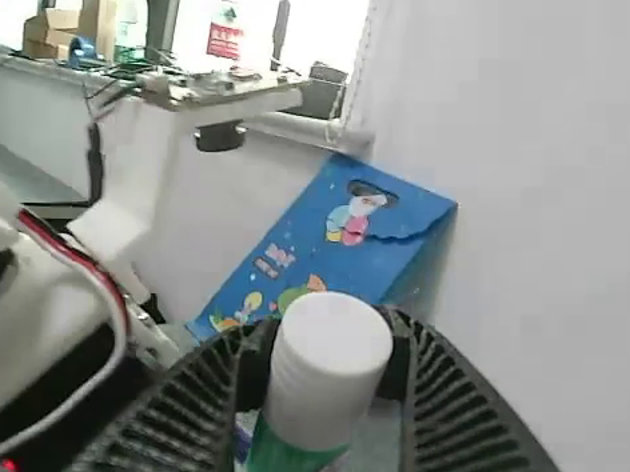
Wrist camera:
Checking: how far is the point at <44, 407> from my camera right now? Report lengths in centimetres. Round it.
about 21 centimetres

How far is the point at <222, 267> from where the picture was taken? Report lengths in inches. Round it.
about 36 inches

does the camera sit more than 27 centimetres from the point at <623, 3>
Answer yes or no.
yes

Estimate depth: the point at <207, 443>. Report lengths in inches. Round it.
about 4 inches

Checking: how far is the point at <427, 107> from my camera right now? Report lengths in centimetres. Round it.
about 63 centimetres

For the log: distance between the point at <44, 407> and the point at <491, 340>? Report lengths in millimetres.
about 425 millimetres

